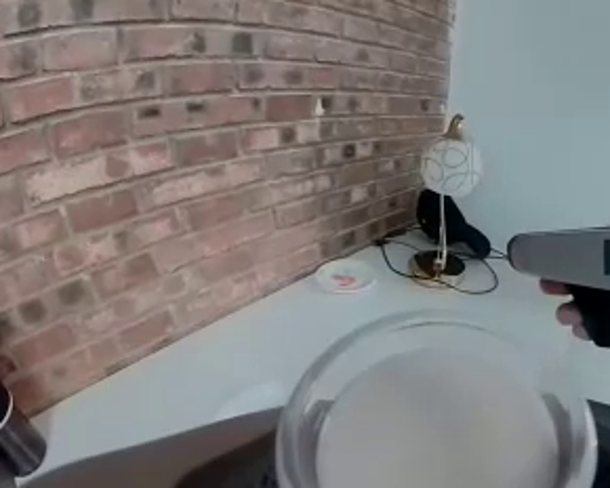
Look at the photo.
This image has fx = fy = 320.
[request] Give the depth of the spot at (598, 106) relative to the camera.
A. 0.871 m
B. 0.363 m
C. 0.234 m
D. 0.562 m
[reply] D.
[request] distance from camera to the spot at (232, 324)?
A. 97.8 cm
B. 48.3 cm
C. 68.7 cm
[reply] C.
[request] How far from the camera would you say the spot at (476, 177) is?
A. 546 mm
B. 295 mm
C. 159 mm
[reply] A.
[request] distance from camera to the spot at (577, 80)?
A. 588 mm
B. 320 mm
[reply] A.
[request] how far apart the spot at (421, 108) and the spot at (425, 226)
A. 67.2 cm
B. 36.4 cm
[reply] B.
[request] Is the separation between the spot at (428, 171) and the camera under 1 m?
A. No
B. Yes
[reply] B.
